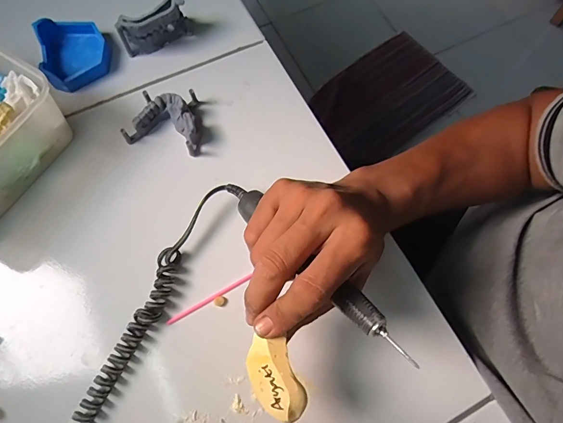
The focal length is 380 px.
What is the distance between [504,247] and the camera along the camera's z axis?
0.36 metres

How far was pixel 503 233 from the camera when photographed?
38.5 centimetres

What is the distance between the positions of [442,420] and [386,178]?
0.20 meters

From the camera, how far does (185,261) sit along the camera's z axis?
335 millimetres

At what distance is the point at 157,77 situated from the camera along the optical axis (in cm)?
40.7

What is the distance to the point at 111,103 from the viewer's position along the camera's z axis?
1.285 ft

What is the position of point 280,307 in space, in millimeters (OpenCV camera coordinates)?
(-1, 60, 238)

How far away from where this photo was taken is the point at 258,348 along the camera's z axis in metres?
0.25

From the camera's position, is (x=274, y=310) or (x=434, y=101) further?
(x=434, y=101)

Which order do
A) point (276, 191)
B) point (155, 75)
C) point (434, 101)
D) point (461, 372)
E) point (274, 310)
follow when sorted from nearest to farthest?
point (274, 310) < point (276, 191) < point (461, 372) < point (155, 75) < point (434, 101)

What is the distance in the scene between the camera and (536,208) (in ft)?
1.27

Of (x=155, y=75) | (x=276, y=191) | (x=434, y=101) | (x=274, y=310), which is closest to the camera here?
(x=274, y=310)

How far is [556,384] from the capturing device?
0.25 metres

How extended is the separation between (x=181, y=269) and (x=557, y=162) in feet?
1.12

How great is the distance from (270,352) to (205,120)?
9.44 inches

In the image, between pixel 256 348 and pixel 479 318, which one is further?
pixel 479 318

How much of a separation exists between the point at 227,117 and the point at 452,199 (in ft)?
0.77

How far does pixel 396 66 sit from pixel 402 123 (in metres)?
0.21

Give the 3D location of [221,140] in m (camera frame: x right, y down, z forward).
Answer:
(-0.059, -0.070, 0.374)

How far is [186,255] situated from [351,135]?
3.460ft

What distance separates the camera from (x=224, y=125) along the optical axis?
1.254ft

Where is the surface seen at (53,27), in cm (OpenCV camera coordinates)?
(-23.9, -19.3, 39.8)

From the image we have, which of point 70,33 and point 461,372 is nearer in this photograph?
point 461,372
